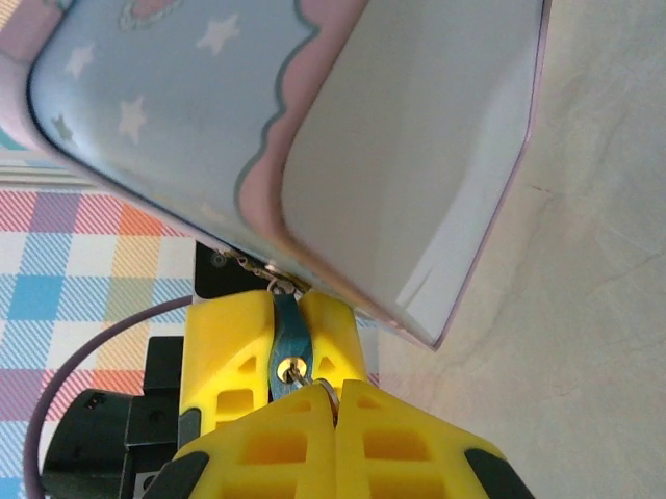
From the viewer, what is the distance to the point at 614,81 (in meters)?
0.184

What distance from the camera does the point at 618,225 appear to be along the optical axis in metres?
0.179

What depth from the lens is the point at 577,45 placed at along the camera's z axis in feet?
0.689

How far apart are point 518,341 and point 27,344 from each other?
2.758 ft

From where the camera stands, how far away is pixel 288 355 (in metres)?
0.109

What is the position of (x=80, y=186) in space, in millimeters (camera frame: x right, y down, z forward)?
(-512, -133, 839)

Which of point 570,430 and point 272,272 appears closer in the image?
point 272,272

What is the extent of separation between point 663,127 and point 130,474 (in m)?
0.246

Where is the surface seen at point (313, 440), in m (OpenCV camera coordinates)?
(-0.002, 0.031, 0.068)

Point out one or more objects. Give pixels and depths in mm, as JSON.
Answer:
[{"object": "thin metal shackle", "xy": [331, 395], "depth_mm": 83}, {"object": "tiny silvery metal key", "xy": [297, 376], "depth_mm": 111}]

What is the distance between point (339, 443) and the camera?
0.066m

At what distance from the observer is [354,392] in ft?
0.276

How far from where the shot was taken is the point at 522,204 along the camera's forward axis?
0.848 feet

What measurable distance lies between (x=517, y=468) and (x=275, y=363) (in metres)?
0.223

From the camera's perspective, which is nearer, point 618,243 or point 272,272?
point 272,272

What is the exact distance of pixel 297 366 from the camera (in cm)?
11.1

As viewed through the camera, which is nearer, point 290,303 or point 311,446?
point 311,446

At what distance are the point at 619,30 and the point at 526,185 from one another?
93mm
